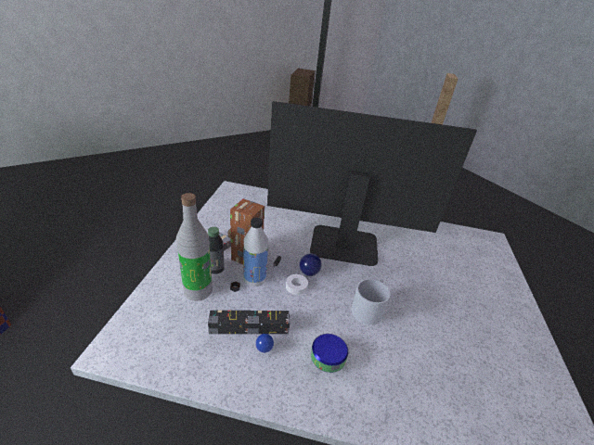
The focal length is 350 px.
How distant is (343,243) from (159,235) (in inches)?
56.77

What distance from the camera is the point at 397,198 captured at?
1.04 m

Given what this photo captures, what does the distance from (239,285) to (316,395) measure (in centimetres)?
35.7

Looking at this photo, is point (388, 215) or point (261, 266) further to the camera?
point (388, 215)

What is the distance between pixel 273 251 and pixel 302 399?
47.8 cm

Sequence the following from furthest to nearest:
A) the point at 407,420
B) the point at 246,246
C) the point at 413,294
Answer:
the point at 413,294 → the point at 246,246 → the point at 407,420

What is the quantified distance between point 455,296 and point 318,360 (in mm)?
492

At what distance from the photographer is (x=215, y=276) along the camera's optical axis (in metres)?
1.00

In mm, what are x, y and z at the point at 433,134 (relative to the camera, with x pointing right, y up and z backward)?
(360, 231, -918)

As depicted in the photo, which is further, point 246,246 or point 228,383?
point 246,246

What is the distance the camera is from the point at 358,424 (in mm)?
705

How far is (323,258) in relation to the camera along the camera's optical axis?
110.8 centimetres

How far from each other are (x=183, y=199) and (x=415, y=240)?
0.82 metres

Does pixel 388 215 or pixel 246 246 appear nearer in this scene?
pixel 246 246

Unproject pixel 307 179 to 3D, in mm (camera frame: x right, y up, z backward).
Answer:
(32, 130, -1049)

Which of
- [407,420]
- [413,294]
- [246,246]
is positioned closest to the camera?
[407,420]

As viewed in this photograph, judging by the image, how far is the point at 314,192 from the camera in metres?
1.07

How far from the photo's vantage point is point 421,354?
0.85m

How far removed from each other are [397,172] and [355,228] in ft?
0.70

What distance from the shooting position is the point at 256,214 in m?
0.95

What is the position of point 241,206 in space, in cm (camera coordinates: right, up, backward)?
(-15.4, 4.5, -97.3)

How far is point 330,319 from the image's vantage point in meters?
0.92

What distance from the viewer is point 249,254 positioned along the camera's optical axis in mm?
920
